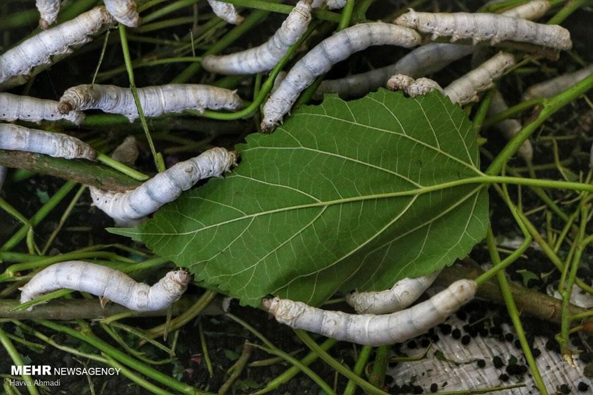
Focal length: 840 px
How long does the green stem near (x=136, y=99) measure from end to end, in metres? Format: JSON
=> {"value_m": 0.046}
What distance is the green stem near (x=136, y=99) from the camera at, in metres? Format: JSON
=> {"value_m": 0.262}
